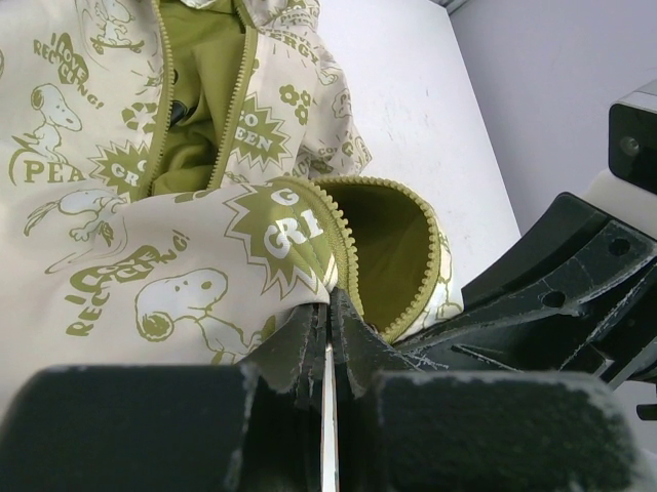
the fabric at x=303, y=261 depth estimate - 0.124 meters.
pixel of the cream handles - Cream handles not visible.
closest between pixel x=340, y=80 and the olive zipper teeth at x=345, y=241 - The olive zipper teeth at x=345, y=241.
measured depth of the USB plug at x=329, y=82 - USB plug not found.
